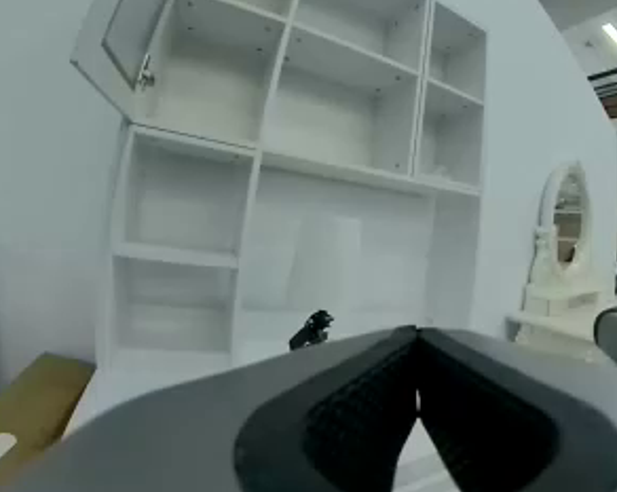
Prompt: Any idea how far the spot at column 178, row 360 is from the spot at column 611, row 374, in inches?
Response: They're about 32.5 in apart.

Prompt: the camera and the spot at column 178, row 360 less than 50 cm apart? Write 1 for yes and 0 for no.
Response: 0

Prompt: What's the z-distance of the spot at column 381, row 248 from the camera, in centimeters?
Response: Close to 109.3 cm.

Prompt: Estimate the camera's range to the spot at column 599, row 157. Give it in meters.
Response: About 1.519 m from the camera.

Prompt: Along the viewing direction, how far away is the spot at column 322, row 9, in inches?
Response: I'd estimate 35.1 in.

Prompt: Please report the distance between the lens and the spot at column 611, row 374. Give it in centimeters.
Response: Close to 5.7 cm.

